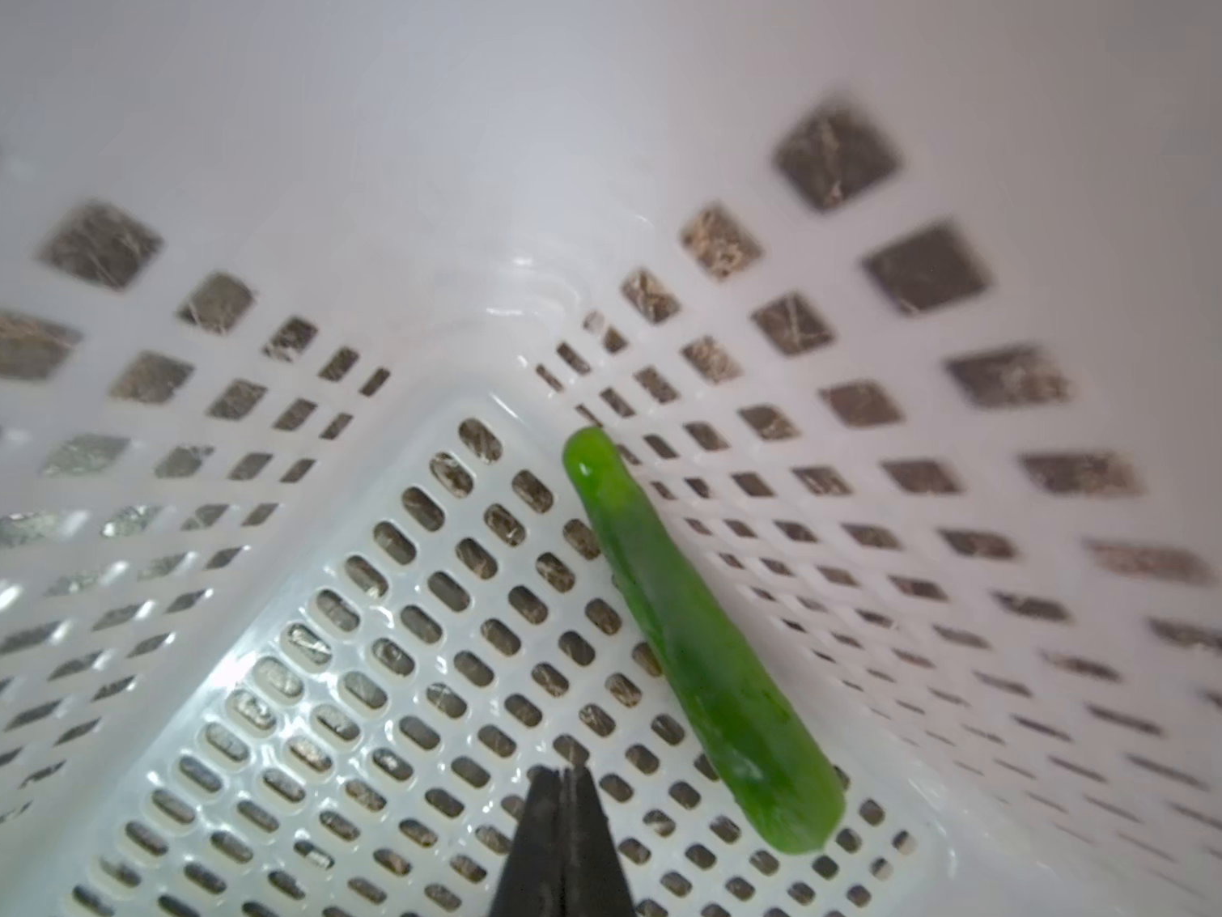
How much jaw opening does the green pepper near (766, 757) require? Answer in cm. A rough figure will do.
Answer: About 2 centimeters across.
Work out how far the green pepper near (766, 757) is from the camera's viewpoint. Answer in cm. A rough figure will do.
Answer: Looks like 12 centimeters.
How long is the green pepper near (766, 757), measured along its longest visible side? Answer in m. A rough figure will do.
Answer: Looks like 0.10 meters.
